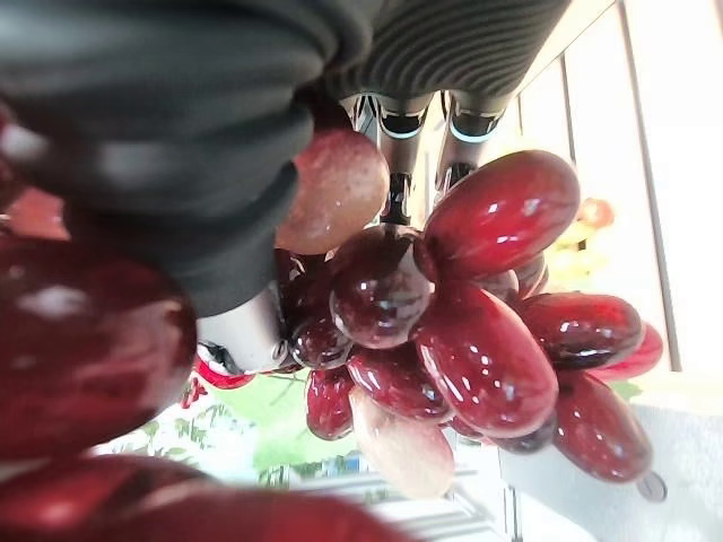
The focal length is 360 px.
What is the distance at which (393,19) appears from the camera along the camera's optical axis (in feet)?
0.201

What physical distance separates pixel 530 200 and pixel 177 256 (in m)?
0.075

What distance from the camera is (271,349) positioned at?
9.3 centimetres

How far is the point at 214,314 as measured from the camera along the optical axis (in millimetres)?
74

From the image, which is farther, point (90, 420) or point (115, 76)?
point (90, 420)

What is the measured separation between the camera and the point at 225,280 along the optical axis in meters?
0.068

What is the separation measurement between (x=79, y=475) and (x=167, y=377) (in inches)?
0.87

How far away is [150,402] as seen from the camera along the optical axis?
68mm

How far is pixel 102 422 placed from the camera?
0.063 m

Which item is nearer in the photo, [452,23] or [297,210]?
[452,23]

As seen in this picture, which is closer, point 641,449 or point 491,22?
point 491,22

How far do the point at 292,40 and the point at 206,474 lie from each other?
0.280 ft

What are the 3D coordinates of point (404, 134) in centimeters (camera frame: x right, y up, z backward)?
(2.3, 5.8, -13.4)

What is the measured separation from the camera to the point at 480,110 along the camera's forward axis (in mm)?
107

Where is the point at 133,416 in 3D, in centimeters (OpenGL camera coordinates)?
(-3.9, -2.4, -6.7)

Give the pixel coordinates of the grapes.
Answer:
[475,328]

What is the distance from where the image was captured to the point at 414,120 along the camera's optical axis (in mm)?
130
